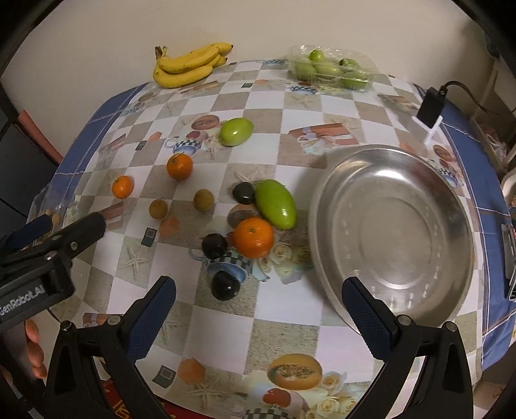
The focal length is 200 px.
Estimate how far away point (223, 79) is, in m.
0.370
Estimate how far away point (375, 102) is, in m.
0.286
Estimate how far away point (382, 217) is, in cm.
20.2
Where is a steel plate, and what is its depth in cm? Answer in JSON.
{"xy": [387, 223], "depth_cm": 19.9}
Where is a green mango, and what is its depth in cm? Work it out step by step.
Pixel: (274, 202)
Endpoints: (259, 184), (295, 224)
Span in the image = sqrt((295 - 259)^2 + (224 - 184)^2) = 54 px
True span: about 5.7 cm
Depth = focal length * true span / span in the image = 200 * 5.7 / 54 = 21.1 cm
